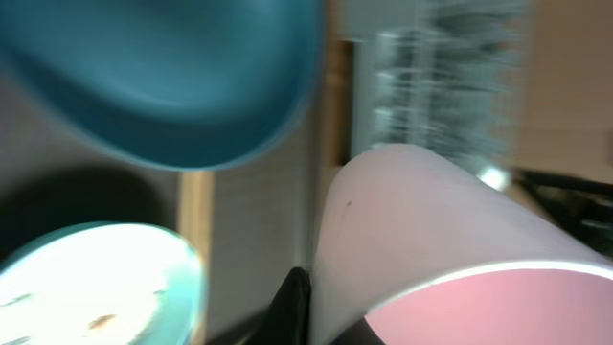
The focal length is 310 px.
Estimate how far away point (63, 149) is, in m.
0.188
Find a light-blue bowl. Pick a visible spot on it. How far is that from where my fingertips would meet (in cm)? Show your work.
Where the fingertips would meet: at (305, 283), depth ≈ 9.5 cm
Light-blue bowl: at (179, 78), depth ≈ 22.7 cm
Forward = object depth − fingertip depth = 22.7 − 9.5 = 13.2 cm
Right of the fingertips ≈ -9.4 cm
Down from the fingertips ≈ -10.3 cm
Straight-line distance = √(forward² + right² + down²) = √(13.2² + (-9.4)² + (-10.3)²) = 19.2 cm
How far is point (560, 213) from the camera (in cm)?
28.4
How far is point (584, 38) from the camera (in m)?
0.615
